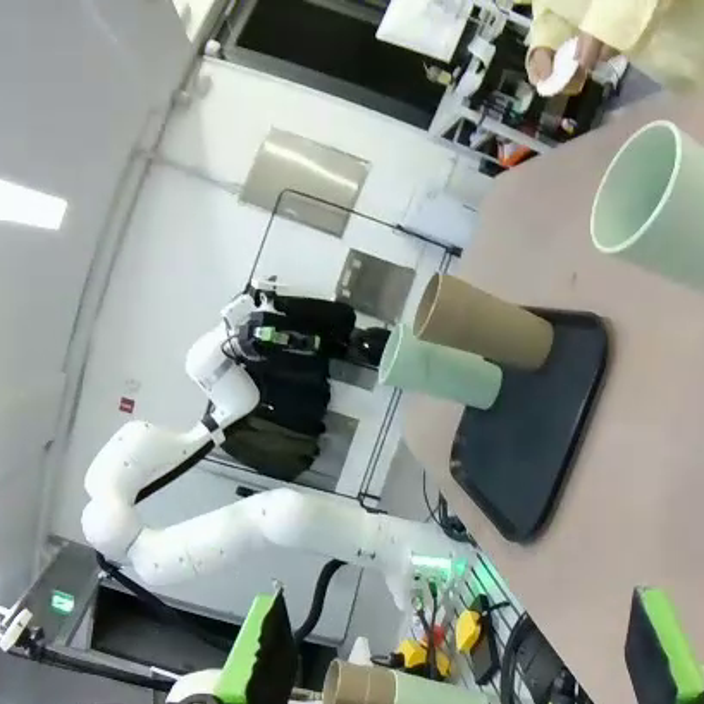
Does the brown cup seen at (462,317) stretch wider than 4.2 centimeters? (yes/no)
Yes.

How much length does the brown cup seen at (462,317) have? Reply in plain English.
The overall length of the brown cup seen at (462,317) works out to 16.6 centimeters.

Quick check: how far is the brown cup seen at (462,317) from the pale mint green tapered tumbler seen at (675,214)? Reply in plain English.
Taking depth into account, the brown cup seen at (462,317) and the pale mint green tapered tumbler seen at (675,214) are 41.4 centimeters apart.

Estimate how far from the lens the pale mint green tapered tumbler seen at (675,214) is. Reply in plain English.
From the lens, the pale mint green tapered tumbler seen at (675,214) is about 29.4 centimeters away.

